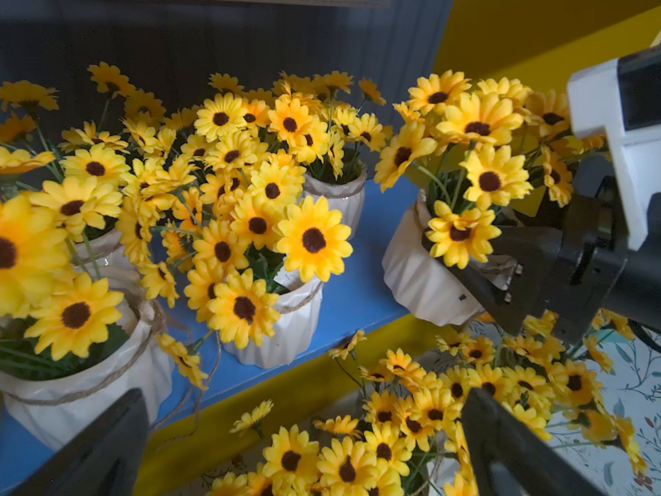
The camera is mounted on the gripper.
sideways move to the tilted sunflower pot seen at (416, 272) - Right 9.2 cm
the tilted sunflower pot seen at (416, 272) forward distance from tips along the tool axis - 15.4 cm
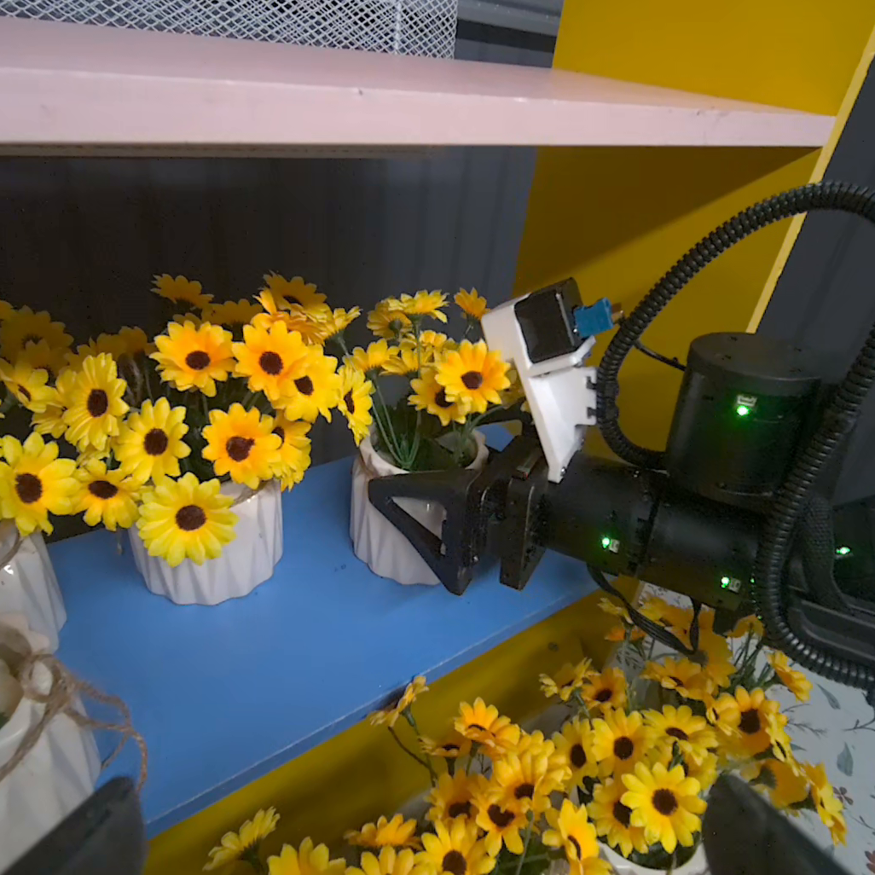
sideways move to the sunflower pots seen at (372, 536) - Left 3.1 cm
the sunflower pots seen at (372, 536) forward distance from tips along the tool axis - 25.2 cm
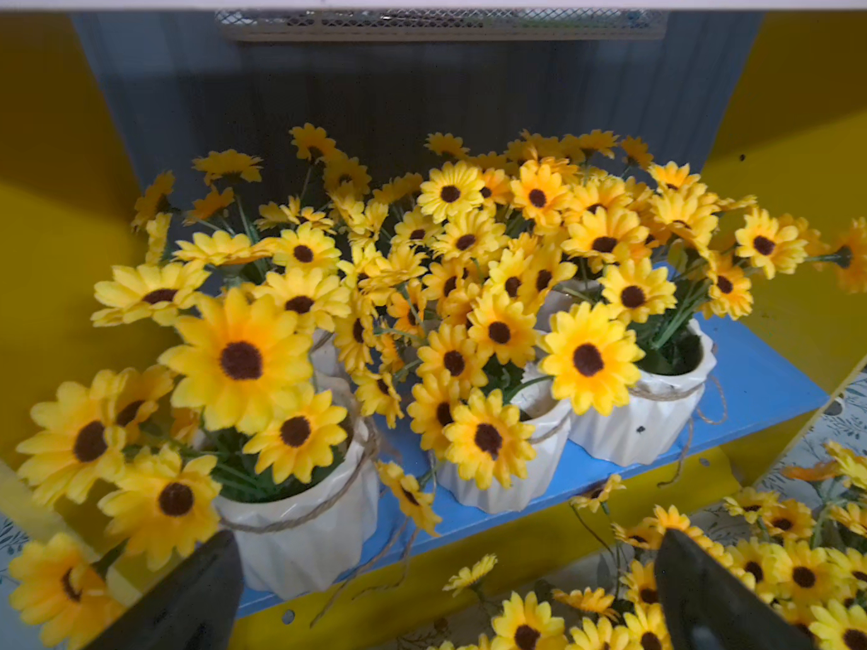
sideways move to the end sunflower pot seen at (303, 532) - Left 6.6 cm
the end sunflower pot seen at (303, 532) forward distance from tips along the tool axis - 6.9 cm
